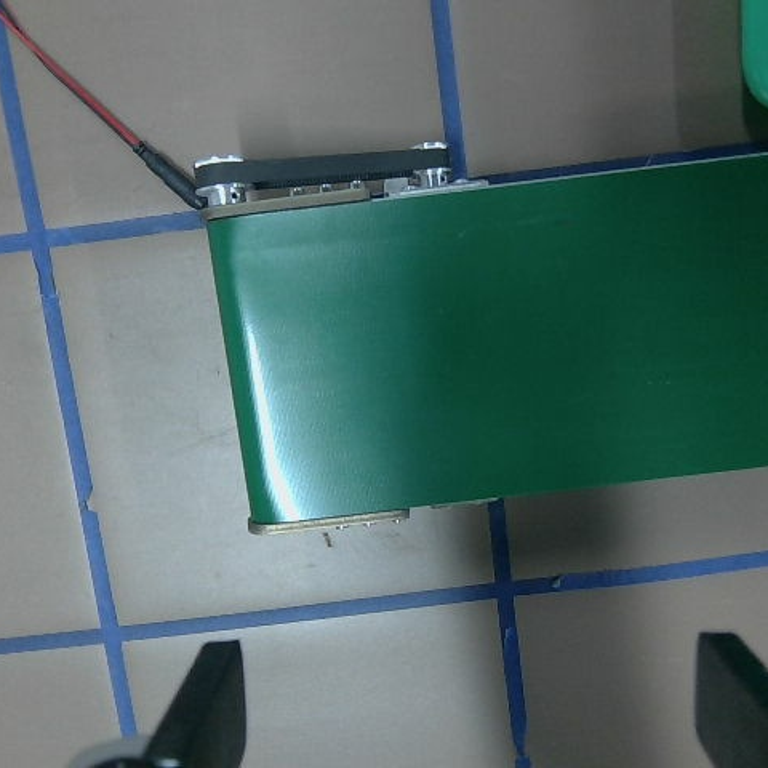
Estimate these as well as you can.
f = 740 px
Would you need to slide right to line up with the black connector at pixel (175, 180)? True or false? False
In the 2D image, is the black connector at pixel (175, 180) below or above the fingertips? Above
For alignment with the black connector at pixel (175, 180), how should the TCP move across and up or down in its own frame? 141 mm to the left, 142 mm up
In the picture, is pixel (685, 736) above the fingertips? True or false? False
